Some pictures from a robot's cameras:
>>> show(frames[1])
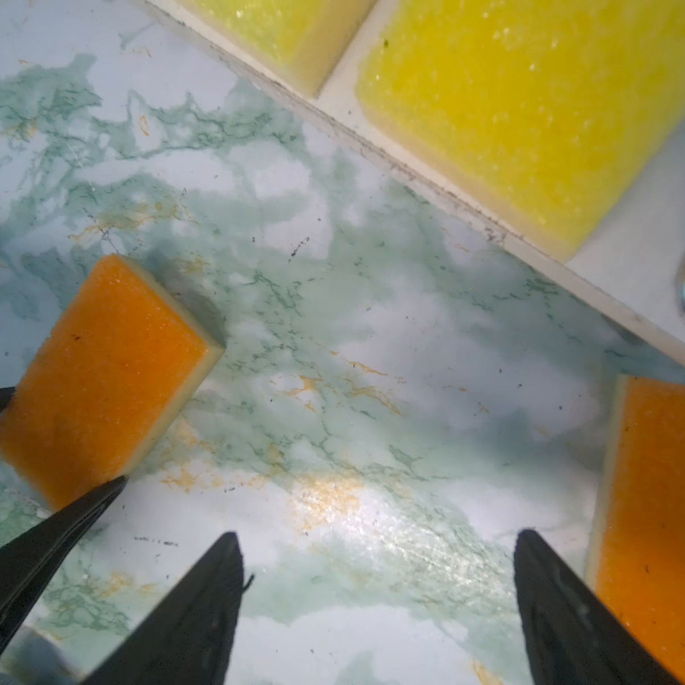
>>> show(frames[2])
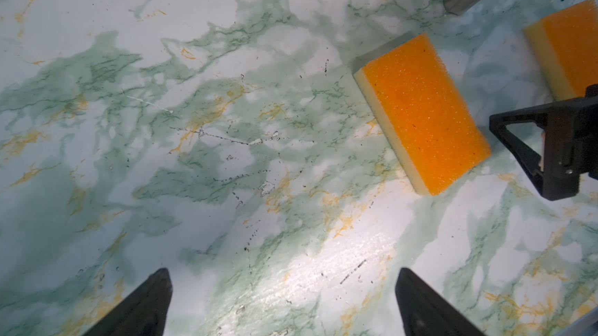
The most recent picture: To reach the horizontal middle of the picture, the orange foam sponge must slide left.
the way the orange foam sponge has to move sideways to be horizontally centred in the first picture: right.
